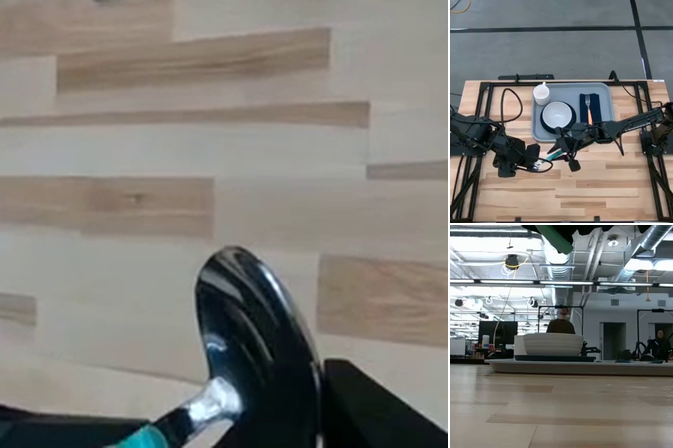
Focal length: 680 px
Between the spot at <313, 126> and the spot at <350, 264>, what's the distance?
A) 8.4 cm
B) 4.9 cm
A
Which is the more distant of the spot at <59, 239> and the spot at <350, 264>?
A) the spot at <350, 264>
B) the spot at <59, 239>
B
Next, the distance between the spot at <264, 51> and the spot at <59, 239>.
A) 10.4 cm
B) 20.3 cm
B
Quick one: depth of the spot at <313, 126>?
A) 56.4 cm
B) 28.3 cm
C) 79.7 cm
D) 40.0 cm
D
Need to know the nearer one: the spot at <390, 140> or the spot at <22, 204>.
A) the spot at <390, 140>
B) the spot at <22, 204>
A
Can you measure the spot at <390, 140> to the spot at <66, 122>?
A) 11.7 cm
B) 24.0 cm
B
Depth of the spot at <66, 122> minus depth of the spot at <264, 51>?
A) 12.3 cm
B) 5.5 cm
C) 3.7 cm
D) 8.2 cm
D
